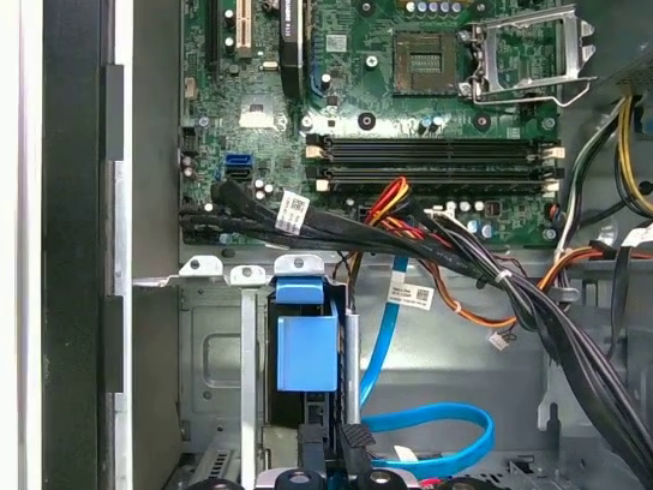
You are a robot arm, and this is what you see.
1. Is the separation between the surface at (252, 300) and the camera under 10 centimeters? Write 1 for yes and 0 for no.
0
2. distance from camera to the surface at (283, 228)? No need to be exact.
24 centimeters
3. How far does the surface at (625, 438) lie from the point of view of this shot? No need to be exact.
20 centimeters
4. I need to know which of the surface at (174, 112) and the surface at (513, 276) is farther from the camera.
The surface at (174, 112)
